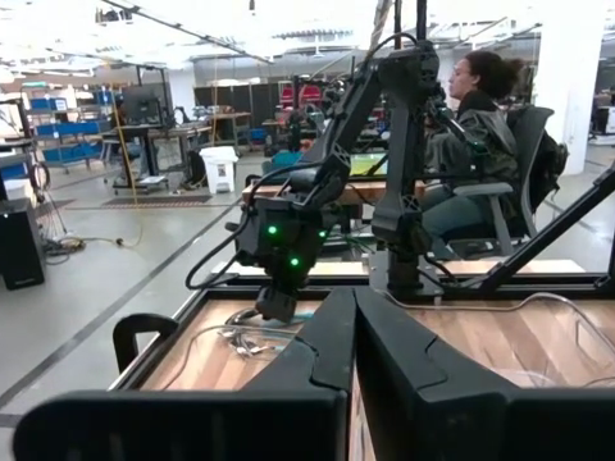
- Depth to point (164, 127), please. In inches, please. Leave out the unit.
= 201.7
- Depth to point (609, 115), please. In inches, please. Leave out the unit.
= 198.9
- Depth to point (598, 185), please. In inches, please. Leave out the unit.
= 25.3
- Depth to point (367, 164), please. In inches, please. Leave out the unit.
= 76.2
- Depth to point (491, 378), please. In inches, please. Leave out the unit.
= 2.4
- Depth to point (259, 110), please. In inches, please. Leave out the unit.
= 212.6
